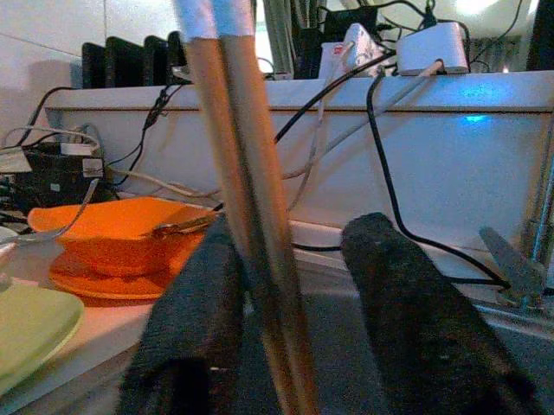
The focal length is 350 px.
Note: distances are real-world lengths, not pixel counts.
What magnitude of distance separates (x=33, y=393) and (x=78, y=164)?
51.9 cm

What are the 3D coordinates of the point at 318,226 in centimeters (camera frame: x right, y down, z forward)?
(6.4, 3.3, 49.9)

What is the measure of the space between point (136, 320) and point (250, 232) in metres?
0.257

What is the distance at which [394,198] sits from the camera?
37.1 centimetres

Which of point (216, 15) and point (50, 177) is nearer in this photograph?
point (216, 15)

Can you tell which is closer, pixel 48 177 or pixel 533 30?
pixel 533 30

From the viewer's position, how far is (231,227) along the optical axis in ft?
0.256

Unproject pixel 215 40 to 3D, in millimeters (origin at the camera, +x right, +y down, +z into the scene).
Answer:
(-11, -30, 62)

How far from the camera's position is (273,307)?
0.280 feet

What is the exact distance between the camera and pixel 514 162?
1.235ft

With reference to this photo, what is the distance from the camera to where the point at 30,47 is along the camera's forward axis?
74.1 cm

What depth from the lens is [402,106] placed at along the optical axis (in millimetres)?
411

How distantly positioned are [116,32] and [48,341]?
0.898 meters

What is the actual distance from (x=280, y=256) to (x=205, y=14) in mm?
51

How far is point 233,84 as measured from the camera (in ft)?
0.217

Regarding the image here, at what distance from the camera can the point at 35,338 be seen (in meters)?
0.228

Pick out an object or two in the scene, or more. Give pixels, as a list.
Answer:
- orange dish [117,238]

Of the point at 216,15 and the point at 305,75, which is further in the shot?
the point at 305,75
